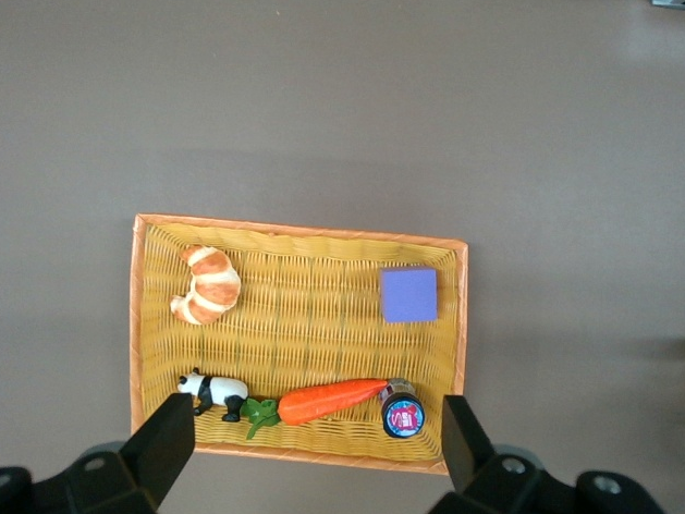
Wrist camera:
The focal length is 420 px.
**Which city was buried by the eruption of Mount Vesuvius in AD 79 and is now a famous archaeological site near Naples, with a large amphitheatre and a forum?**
The city was Pompeii.

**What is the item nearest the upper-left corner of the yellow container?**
It is a croissant, probably a toy one.

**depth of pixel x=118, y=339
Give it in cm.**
56.6cm

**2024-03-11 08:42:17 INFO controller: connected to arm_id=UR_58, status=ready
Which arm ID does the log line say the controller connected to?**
UR_58

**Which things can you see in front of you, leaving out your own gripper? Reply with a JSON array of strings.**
["wicker basket", "croissant", "blue-purple block", "panda figurine", "carrot", "small dark jar with a round label"]

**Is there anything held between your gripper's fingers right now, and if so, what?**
No, nothing is held

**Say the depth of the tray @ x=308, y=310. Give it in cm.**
55.6cm

